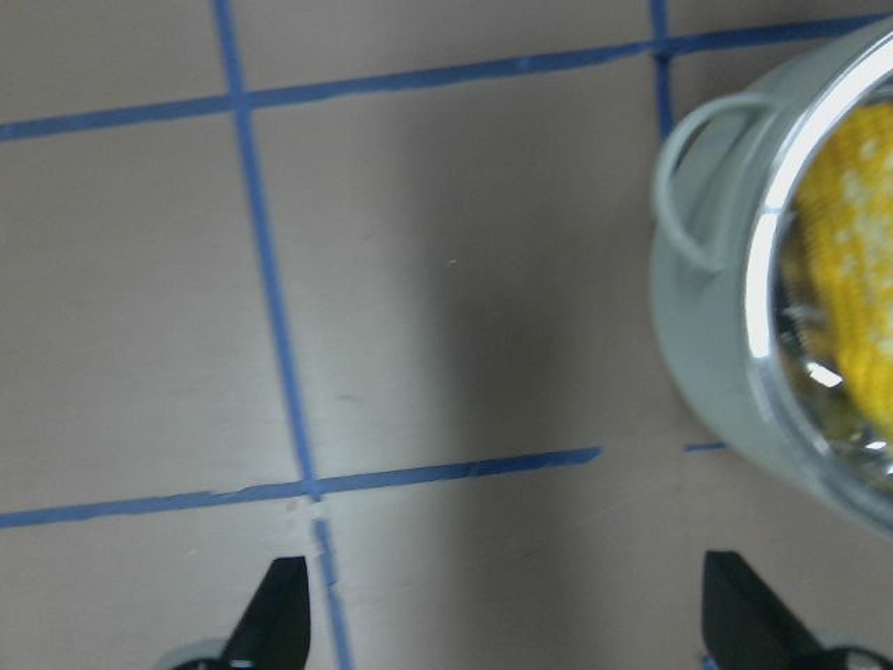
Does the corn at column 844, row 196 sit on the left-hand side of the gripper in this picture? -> No.
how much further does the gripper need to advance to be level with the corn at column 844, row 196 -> Roughly 15 cm.
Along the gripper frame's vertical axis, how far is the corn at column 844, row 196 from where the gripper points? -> 11 cm up.
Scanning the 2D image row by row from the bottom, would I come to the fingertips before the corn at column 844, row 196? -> Yes.
